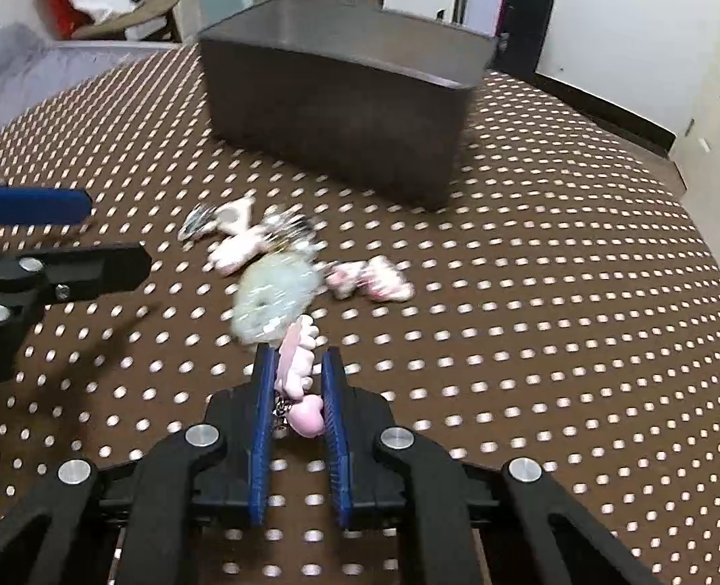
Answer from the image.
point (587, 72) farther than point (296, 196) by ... 150.6 cm
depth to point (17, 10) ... 87.2 cm
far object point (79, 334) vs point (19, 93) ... Point (19, 93)
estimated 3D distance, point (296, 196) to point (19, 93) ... 87.3 cm
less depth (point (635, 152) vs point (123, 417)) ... Point (123, 417)
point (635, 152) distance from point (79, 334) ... 232.9 cm
